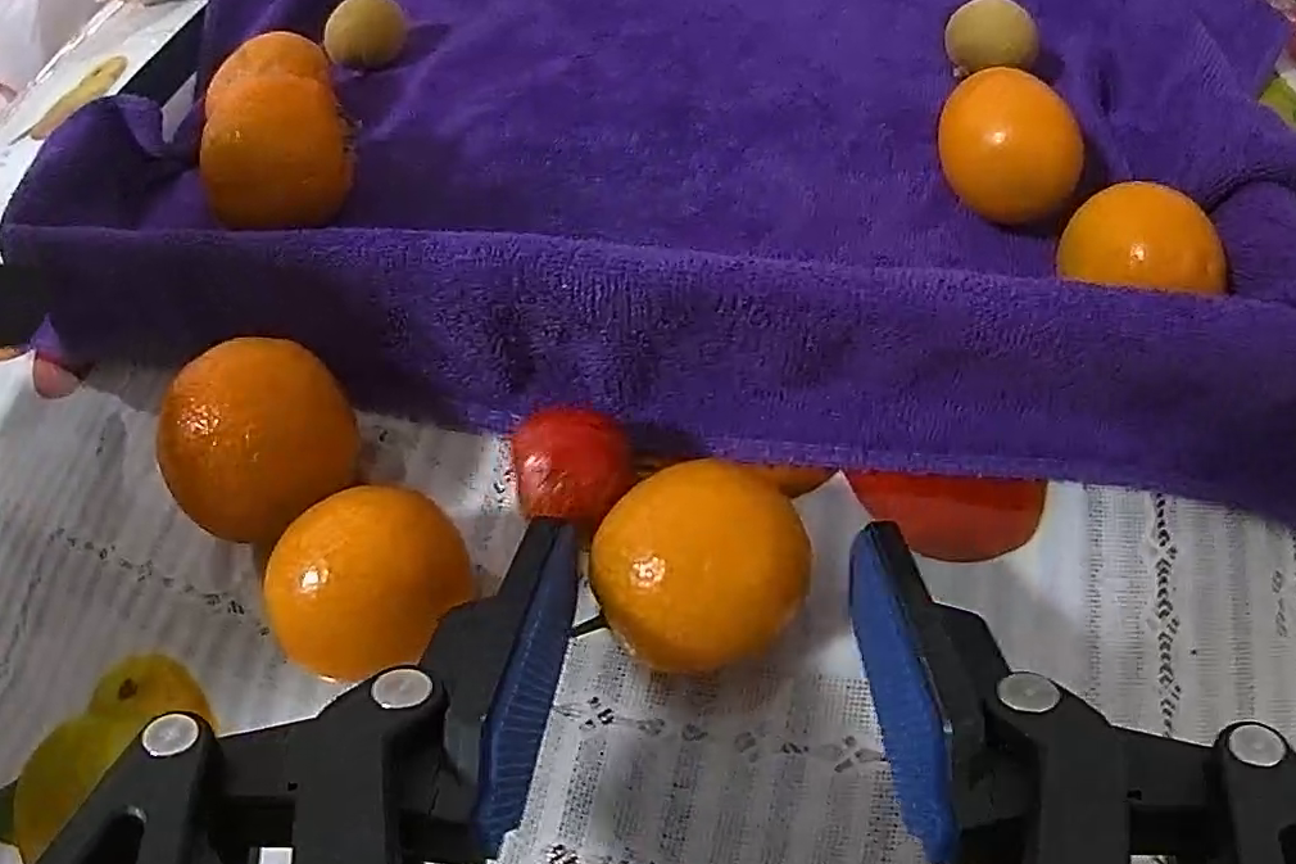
[INFO] the round orange citrus fruit at (698,562) measured width: 0.032 metres
[INFO] more remote of the round orange citrus fruit at (698,562) and the draped purple terry towel at (696,107): the draped purple terry towel
[INFO] the draped purple terry towel at (696,107)–the round orange citrus fruit at (698,562) distance: 0.133 metres
[INFO] depth at the small red tomato-like fruit at (570,465): 0.124 metres
